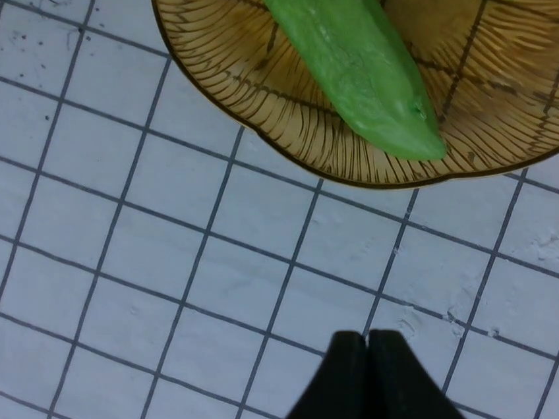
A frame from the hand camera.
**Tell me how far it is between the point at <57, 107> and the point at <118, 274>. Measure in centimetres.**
9.6 cm

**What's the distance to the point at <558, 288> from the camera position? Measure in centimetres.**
29.2 cm

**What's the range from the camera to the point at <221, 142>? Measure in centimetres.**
32.3 cm

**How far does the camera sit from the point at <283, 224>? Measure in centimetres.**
31.8 cm

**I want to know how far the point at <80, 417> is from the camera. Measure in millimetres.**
340 mm

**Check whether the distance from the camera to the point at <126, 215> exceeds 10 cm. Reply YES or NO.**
YES

